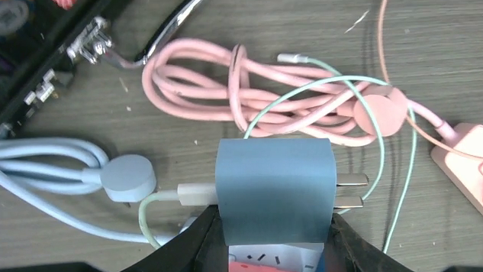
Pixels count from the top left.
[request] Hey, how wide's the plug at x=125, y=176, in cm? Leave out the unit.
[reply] 3.5
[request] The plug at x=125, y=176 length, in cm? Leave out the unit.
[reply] 5.1
